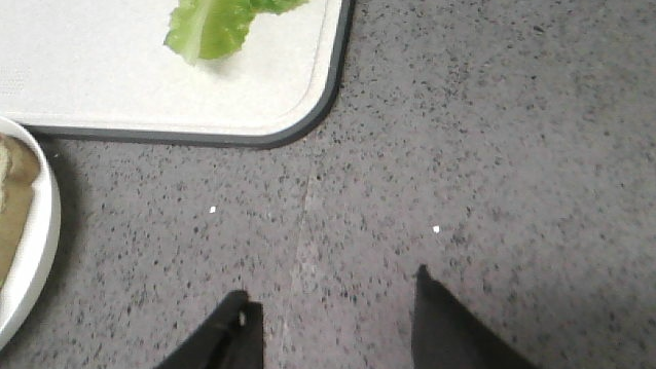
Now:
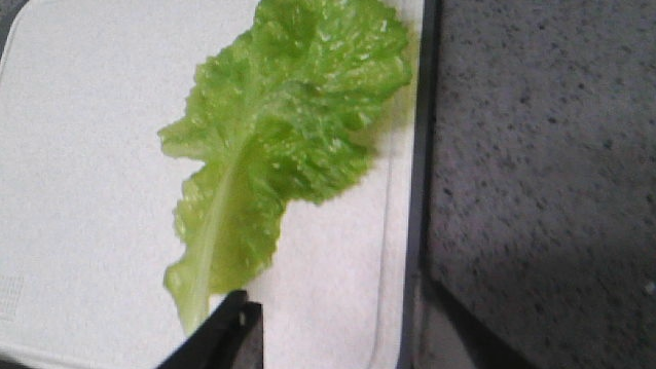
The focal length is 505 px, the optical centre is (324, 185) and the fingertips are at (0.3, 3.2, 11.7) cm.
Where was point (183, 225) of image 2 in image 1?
[179, 18]
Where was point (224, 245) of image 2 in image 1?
[210, 29]
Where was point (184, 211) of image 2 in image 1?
[179, 12]
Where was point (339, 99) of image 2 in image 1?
out of view
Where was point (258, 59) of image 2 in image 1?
out of view
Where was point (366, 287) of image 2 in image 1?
[306, 56]
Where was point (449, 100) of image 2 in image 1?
out of view
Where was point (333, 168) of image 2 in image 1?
out of view
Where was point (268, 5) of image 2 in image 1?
out of view
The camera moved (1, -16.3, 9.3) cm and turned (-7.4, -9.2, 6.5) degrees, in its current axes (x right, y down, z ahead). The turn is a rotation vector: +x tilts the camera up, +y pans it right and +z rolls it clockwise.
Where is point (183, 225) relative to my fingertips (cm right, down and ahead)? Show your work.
Match in image 1: (179, 18)
Lens distortion: small
Without the rotation = (179, 18) rotated by (7.4, 9.2, -6.5) degrees = (237, -37)
Disparity in y = -37 - 225 = -262 px
Pixels from centre = -37 - 185 = -222 px
Depth = (focal length × move down - pixels from centre × move ahead) / disparity = (505 × (-16.3) - (-222) × 9.3) / (-262) = (-8231.5 - (-2064.6)) / (-262) = -6166.9 / (-262) = 23.5 cm
Right of the camera = (x - centre x) × depth / focal length = (183 - 324) × 23.5 / 505 = -6.6 cm
Down from the camera = (y - centre y) × depth / focal length = (225 - 185) × 23.5 / 505 = 1.9 cm
From the fingertips = (right, down, depth) - fingertips = (-6.6, 1.9, 23.5) - (0.3, 3.2, 11.7) = (-6.9, -1.3, 11.8) cm
Would closing now pinch that exact spot? no
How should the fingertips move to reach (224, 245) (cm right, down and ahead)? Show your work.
Match in image 1: (210, 29)
Lens distortion: small
Without the rotation = (210, 29) rotated by (7.4, 9.2, -6.5) degrees = (269, -31)
Disparity in y = -31 - 245 = -276 px
Pixels from centre = -31 - 185 = -216 px
Depth = (focal length × move down - pixels from centre × move ahead) / disparity = (505 × (-16.3) - (-216) × 9.3) / (-276) = (-8231.5 - (-2008.8)) / (-276) = -6222.7 / (-276) = 22.5 cm
Right of the camera = (x - centre x) × depth / focal length = (224 - 324) × 22.5 / 505 = -4.5 cm
Down from the camera = (y - centre y) × depth / focal length = (245 - 185) × 22.5 / 505 = 2.7 cm
From the fingertips = (right, down, depth) - fingertips = (-4.5, 2.7, 22.5) - (0.3, 3.2, 11.7) = (-4.8, -0.5, 10.8) cm
Would closing now pinch that exact spot? no
